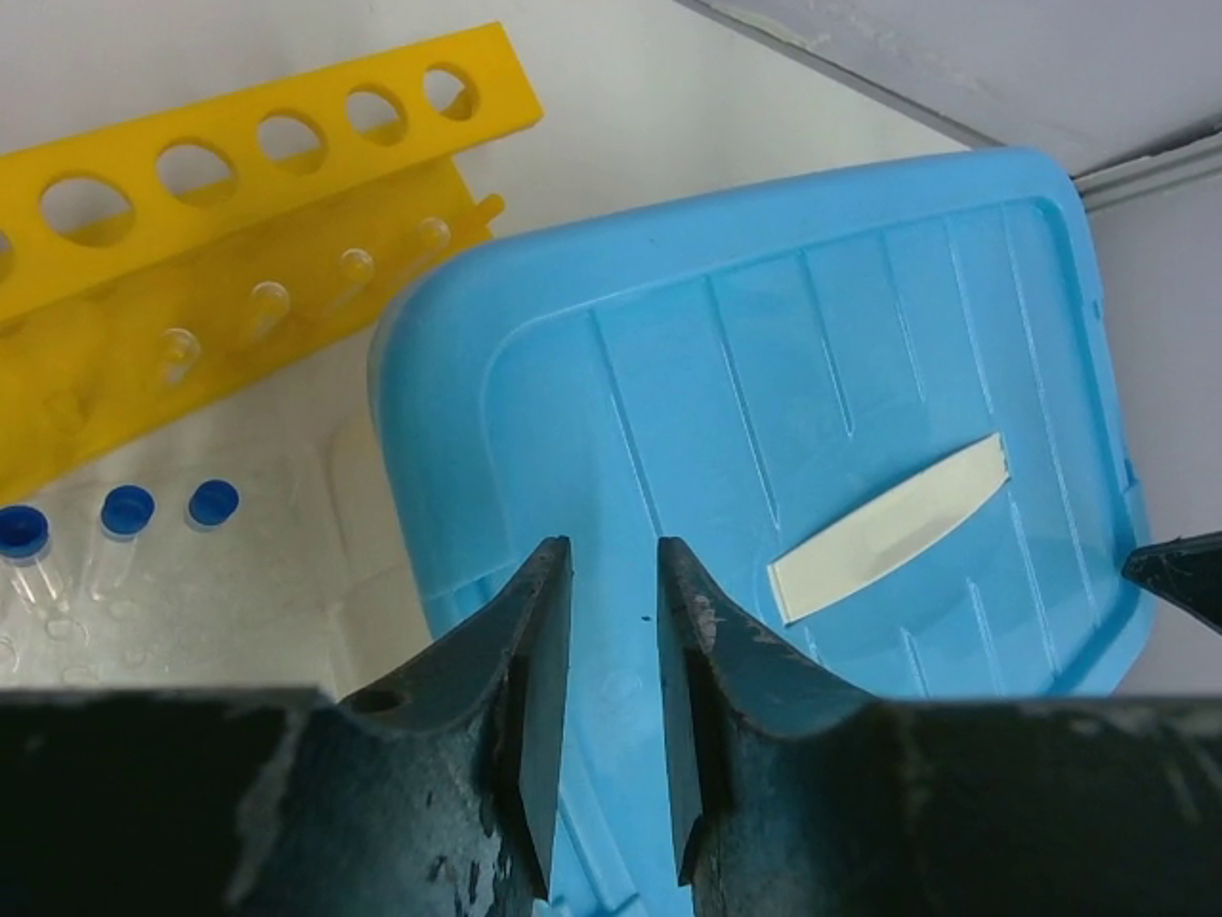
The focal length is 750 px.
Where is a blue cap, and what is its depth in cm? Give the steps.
Position in the image: (23, 526)
Edges: (24, 505), (24, 558)
Apparent size = 558 - 505 = 53 px
Real size ≈ 1.5 cm
Depth = focal length * real size / apparent size = 750 * 1.5 / 53 = 21.2 cm
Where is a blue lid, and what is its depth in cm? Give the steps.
Position in the image: (214, 501)
Edges: (194, 521), (229, 486)
Apparent size = sqrt((229 - 194)^2 + (521 - 486)^2) = 49 px
Real size ≈ 1.5 cm
Depth = focal length * real size / apparent size = 750 * 1.5 / 49 = 23.0 cm
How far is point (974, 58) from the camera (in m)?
0.58
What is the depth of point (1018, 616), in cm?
29.5
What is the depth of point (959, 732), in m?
0.03
